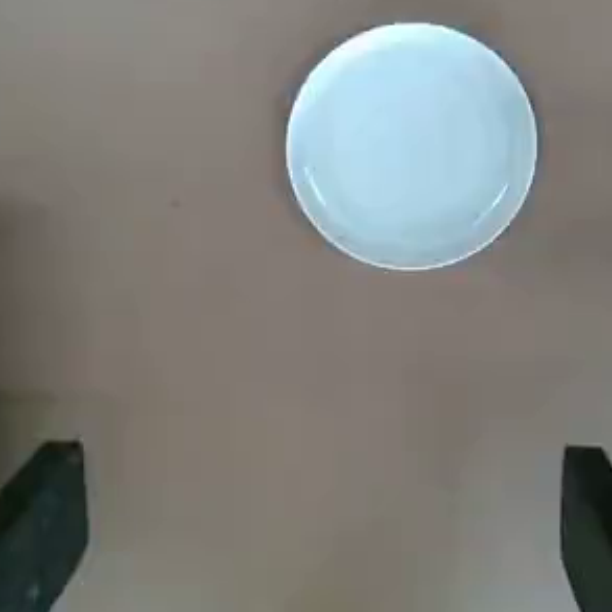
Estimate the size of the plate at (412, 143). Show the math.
Physical size ~ 18.3 cm
Edges: (287, 147), (535, 147)
Apparent size = 535 - 287 = 248 px
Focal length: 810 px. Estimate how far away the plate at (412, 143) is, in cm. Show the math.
Distance from the camera = focal length * physical size / apparent size = 810 * 18.3 / 248 = 59.8 cm
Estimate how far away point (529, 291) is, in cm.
64.1
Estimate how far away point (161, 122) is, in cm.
61.2
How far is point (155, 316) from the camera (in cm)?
64.5
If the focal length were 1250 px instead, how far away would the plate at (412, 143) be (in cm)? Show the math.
Distance from the camera = focal length * physical size / apparent size = 1250 * 18.3 / 248 = 92.2 cm
